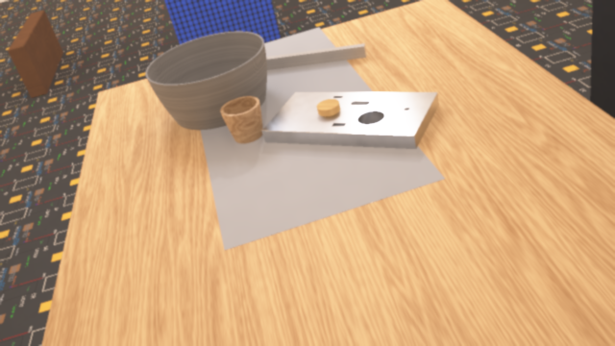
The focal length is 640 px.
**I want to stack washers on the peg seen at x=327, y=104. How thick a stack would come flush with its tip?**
0.8cm

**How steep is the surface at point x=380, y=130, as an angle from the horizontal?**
2°

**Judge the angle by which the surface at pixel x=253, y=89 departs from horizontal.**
76°

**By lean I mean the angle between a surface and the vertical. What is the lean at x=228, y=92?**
11°

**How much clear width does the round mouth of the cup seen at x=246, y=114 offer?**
4.0cm

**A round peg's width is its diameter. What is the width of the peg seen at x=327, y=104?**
2.7cm

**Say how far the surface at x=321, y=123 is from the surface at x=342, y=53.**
20.6cm

